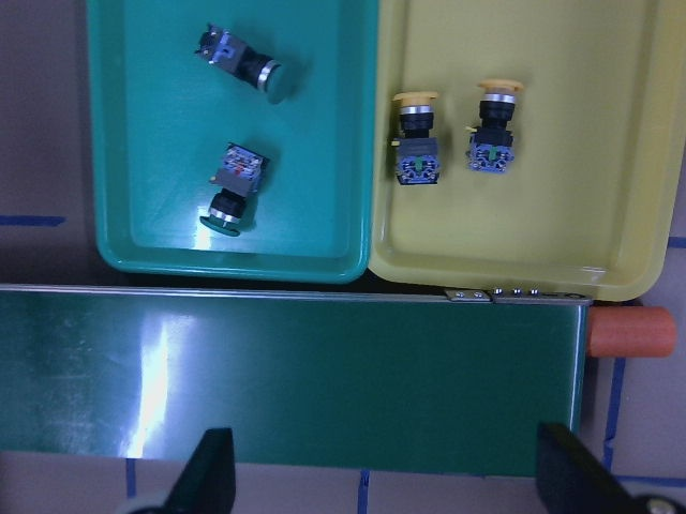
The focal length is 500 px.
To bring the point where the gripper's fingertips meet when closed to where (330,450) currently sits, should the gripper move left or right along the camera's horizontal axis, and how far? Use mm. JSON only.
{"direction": "left", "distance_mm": 24}

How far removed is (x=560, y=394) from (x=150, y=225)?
0.40m

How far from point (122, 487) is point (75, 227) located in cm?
27.8

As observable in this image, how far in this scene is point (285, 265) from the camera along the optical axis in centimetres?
46.1

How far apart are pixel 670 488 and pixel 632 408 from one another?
0.312 ft

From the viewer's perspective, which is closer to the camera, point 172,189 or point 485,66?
point 485,66

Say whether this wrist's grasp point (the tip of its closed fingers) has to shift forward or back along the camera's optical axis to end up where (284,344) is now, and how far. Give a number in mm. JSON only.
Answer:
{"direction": "forward", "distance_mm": 261}

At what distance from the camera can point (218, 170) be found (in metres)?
0.44

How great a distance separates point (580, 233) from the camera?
1.505ft

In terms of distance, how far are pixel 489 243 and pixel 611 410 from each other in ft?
0.67

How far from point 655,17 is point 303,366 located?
424 mm

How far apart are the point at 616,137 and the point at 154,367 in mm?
455

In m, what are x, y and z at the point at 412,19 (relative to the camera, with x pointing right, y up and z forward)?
(0.059, 0.210, 0.441)

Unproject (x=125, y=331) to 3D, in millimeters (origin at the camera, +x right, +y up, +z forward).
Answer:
(-189, -64, 429)

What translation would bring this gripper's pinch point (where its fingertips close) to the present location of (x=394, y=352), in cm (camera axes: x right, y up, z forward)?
(3.0, -2.2, 25.5)

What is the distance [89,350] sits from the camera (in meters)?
0.43

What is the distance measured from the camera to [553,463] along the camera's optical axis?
0.13m

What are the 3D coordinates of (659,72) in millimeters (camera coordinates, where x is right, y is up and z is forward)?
(269, 158, 424)

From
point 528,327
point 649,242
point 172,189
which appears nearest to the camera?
point 528,327

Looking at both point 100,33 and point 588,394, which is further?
point 588,394

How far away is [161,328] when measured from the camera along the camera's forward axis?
1.399ft

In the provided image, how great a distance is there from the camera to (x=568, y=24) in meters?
0.43

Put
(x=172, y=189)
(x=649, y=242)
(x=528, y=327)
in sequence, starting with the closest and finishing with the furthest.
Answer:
(x=528, y=327) < (x=649, y=242) < (x=172, y=189)

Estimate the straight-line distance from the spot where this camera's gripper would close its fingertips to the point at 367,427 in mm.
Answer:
280

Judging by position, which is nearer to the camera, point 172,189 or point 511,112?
point 511,112

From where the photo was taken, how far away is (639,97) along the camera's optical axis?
436 mm

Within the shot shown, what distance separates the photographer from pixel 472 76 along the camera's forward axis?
44.7cm
